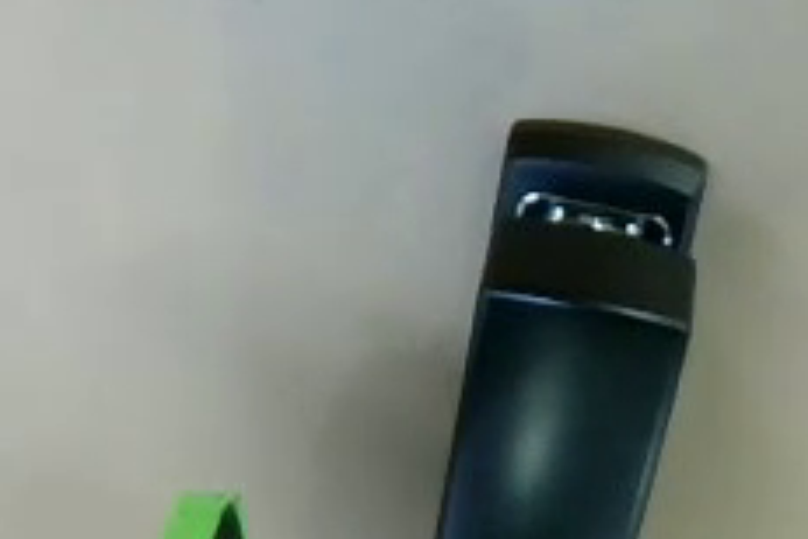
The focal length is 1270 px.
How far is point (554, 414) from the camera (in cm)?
15.9
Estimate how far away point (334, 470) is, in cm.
22.0
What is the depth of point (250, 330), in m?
0.216
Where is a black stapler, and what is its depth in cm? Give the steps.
Location: (554, 481)
Endpoints: (450, 459), (649, 496)
Size in the image = sqrt((649 - 450)^2 + (496 - 459)^2) = 202 px
Actual size ≈ 2.7 cm
Depth = focal length * actual size / size in the image = 1270 * 2.7 / 202 = 17.0 cm
